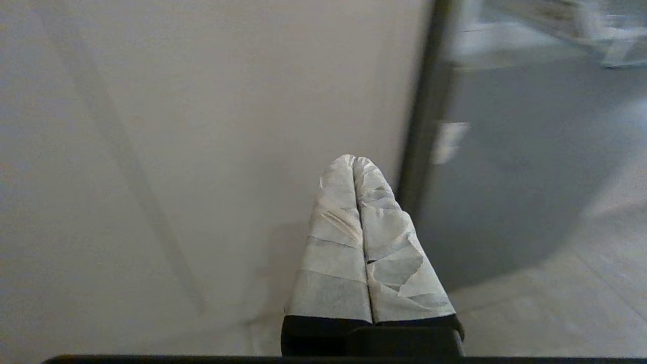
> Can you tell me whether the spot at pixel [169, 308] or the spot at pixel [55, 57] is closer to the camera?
spot at pixel [55, 57]
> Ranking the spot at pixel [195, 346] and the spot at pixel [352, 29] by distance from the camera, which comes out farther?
spot at pixel [195, 346]
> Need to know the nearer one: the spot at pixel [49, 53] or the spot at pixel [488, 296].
spot at pixel [49, 53]
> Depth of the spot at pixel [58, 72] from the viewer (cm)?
54.4
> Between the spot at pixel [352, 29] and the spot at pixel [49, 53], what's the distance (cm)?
49.7
